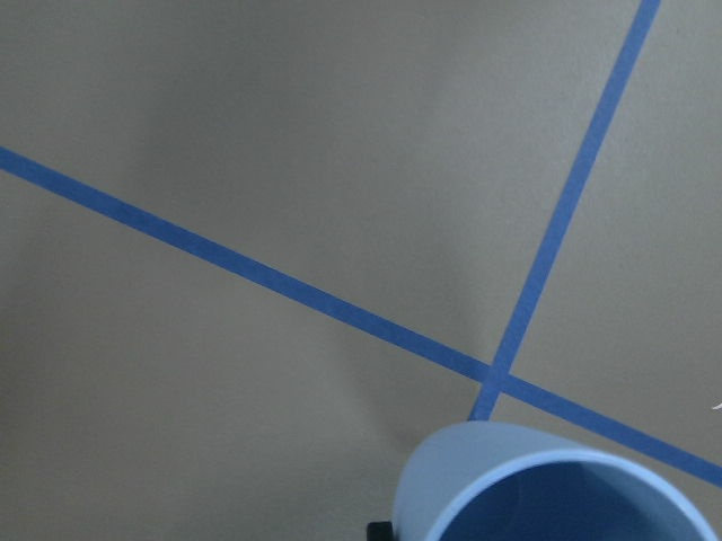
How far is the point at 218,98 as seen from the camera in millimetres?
262

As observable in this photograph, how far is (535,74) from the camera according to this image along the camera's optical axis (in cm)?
27.4

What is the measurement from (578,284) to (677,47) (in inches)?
5.50

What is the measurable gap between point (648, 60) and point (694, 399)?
0.18 m

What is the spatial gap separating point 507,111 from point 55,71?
0.745 feet

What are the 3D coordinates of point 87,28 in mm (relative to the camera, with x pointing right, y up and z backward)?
(-136, 122, -259)

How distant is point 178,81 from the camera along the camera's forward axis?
261 mm

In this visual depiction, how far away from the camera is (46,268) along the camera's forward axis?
254 millimetres

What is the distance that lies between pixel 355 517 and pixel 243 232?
15.2 cm

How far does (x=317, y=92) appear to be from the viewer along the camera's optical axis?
26.6 cm

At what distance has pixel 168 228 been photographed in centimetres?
25.9

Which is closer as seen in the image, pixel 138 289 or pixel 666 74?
pixel 138 289

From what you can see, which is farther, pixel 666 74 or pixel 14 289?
pixel 666 74

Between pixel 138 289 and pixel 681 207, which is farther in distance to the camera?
pixel 681 207

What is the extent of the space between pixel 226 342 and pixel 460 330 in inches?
4.63

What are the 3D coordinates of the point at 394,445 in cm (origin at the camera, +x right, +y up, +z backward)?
(1.6, -8.6, -26.3)

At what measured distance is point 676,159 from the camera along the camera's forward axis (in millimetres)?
278

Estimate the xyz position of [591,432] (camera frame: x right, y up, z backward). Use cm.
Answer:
(11.9, -8.2, -27.0)

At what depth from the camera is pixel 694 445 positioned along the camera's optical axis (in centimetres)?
27.4

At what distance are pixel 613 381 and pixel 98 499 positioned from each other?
263 millimetres

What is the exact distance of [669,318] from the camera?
27.5cm
